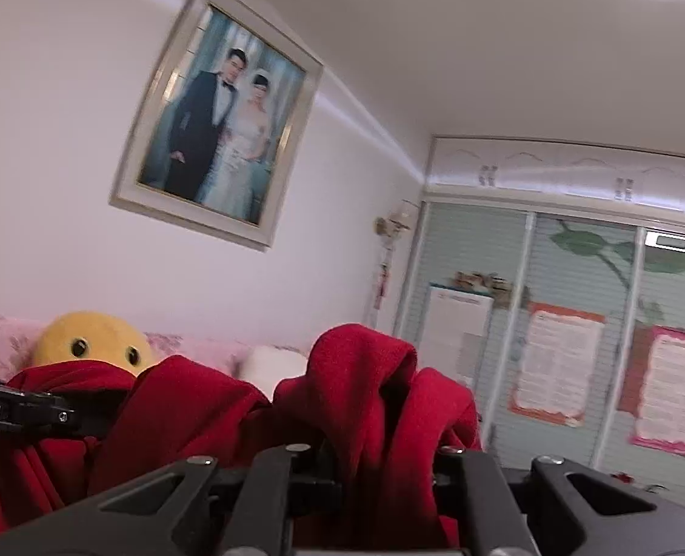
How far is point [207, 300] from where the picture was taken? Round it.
1.7 m
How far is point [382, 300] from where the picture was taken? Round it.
2.7 m
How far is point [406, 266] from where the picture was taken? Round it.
2.9 m
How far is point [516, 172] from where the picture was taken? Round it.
2.6 m
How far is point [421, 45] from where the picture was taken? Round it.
2.0 m
